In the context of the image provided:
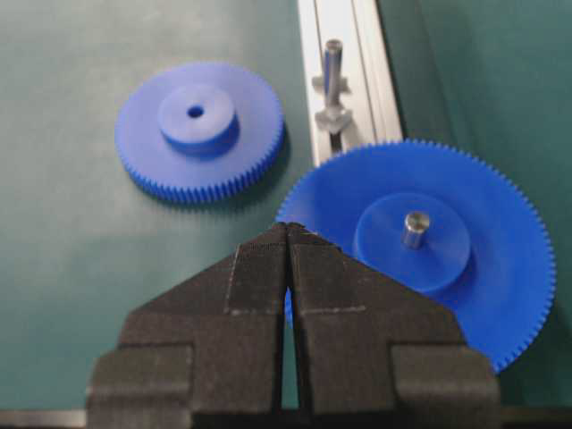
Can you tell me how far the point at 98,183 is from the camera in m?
0.397

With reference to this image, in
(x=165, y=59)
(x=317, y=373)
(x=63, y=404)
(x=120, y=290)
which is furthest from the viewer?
(x=165, y=59)

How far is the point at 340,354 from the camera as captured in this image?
0.271ft

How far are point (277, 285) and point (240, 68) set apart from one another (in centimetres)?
33.2

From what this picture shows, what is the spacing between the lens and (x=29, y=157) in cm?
41.0

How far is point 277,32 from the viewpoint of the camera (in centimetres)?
46.3

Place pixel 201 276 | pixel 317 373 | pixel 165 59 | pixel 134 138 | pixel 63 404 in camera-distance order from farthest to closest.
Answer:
pixel 165 59 > pixel 134 138 > pixel 63 404 > pixel 201 276 > pixel 317 373

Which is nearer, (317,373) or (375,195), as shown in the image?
(317,373)

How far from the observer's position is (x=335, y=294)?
10.2 cm

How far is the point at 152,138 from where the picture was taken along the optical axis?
392mm

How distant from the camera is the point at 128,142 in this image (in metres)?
0.393

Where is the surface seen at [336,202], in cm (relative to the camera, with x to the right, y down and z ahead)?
(3.0, -1.2, 32.6)

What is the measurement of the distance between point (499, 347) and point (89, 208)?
0.868 feet

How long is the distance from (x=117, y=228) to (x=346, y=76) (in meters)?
0.198

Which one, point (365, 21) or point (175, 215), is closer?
point (175, 215)

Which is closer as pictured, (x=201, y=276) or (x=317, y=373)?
(x=317, y=373)

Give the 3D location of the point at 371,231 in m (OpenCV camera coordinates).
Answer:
(0.047, 0.004, 0.308)

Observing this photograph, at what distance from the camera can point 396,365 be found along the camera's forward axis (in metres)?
0.079

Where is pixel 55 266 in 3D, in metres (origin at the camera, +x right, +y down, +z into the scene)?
(-0.142, 0.027, 0.365)

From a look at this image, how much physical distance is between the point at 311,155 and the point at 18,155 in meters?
0.207

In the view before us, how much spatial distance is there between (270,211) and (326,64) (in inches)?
4.00

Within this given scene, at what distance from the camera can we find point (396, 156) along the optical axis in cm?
33.8
